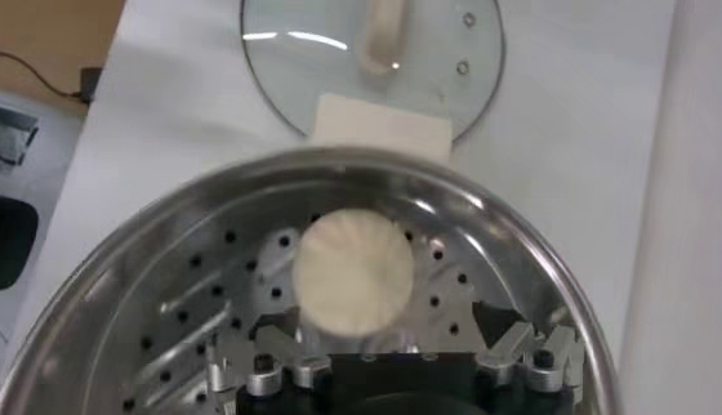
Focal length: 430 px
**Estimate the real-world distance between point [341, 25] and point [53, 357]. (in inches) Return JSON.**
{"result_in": 14.9}

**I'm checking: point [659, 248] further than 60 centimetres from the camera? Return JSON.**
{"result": false}

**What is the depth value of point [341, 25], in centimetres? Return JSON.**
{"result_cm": 44.3}

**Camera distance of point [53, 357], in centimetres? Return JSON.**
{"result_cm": 19.4}

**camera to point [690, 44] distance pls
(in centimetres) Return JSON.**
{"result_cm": 49.0}

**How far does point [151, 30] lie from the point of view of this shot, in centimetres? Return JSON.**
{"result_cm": 42.6}

